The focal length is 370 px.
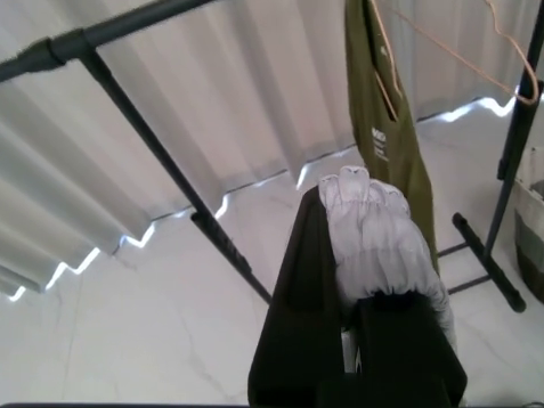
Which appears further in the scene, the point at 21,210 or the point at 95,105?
the point at 21,210

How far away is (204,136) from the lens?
5.149ft

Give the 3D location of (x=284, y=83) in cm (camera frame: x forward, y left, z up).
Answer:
(144.7, -5.3, 47.0)

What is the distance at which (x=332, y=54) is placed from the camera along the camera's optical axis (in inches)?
54.35

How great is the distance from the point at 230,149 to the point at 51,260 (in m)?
1.021

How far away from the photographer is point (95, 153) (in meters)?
1.520

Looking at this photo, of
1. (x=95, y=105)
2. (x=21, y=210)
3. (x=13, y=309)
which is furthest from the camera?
(x=13, y=309)

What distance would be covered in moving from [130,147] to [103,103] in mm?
228

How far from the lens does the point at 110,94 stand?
55.8 cm

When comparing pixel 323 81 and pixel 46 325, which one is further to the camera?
pixel 46 325

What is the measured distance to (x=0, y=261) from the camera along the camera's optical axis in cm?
168.6

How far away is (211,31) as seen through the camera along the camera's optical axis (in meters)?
1.231

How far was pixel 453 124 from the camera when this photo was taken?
5.427 ft

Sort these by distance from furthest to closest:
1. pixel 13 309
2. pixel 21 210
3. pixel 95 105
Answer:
pixel 13 309 → pixel 21 210 → pixel 95 105

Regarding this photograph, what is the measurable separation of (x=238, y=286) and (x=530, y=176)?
3.640ft

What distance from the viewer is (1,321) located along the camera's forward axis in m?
1.811

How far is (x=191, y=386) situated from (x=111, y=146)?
3.143ft

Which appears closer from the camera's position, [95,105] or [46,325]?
[95,105]

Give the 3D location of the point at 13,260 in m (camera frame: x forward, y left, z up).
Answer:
(1.720, 1.143, -0.251)

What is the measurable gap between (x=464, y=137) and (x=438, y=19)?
532 millimetres

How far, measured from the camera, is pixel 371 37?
0.572 m

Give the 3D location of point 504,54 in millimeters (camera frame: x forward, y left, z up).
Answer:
(1464, -974, 629)

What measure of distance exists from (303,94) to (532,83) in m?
0.914
